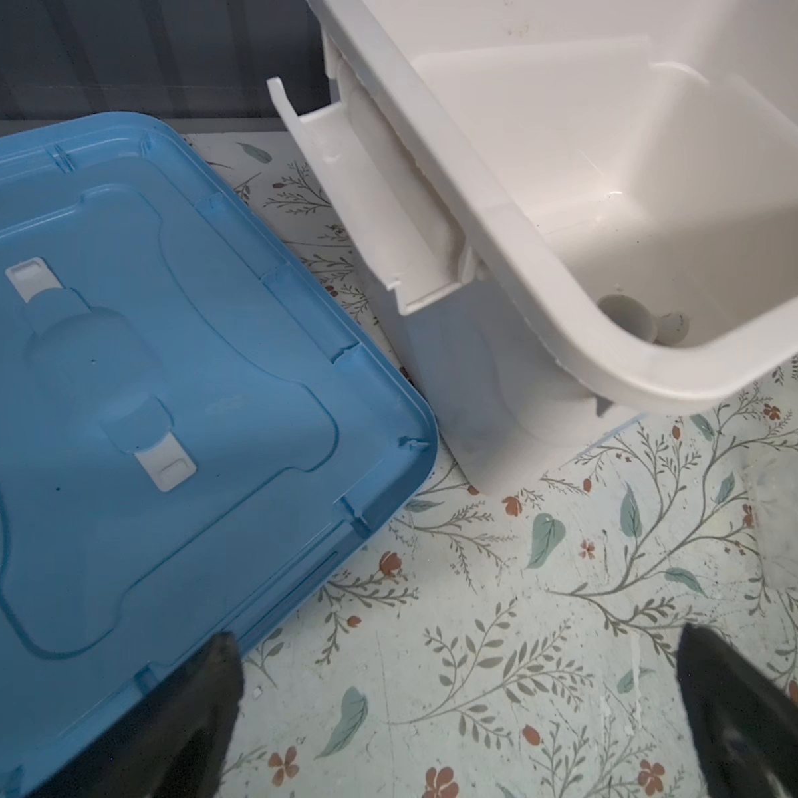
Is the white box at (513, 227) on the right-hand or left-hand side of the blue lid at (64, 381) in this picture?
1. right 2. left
1
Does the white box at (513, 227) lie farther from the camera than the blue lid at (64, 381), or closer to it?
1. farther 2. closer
2
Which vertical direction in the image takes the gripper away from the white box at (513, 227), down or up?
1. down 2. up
1
